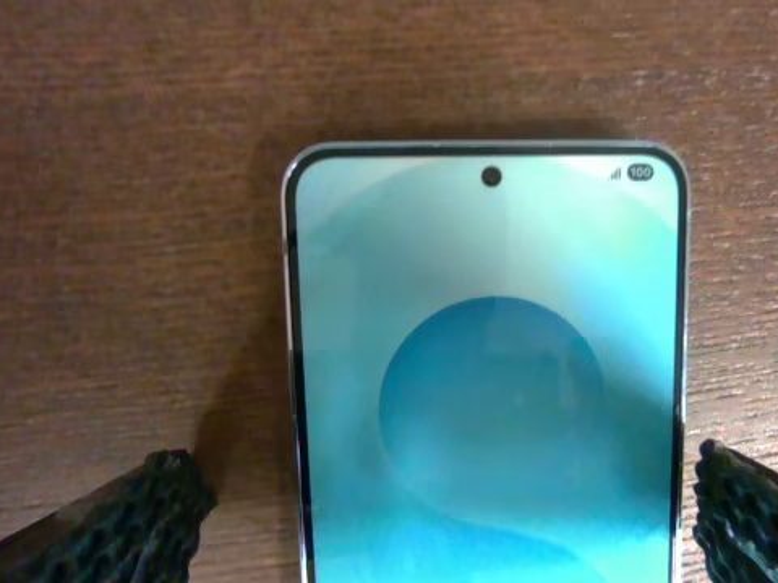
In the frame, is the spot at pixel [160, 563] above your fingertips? No.
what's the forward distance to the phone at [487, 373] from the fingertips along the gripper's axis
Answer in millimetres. 5 mm.
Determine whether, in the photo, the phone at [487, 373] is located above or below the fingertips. Above.
